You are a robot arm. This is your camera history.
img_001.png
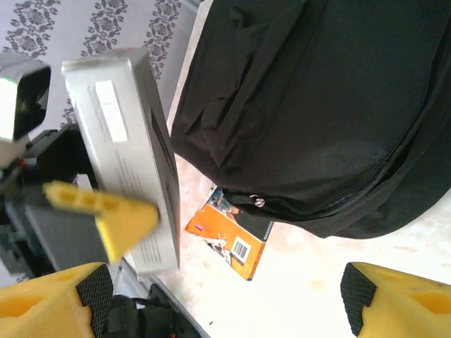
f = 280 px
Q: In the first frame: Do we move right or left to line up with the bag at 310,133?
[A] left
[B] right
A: B
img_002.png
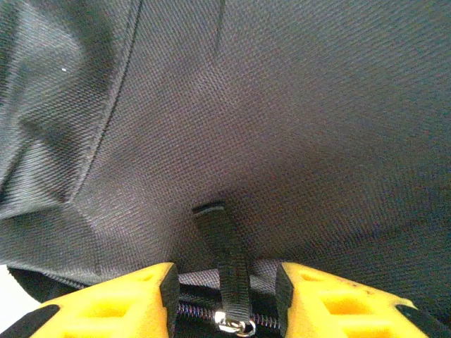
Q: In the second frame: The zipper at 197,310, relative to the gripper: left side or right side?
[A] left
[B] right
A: A
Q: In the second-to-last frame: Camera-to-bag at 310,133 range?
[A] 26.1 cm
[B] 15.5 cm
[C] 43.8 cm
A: A
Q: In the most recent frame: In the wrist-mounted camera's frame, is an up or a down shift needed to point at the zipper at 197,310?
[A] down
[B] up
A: A
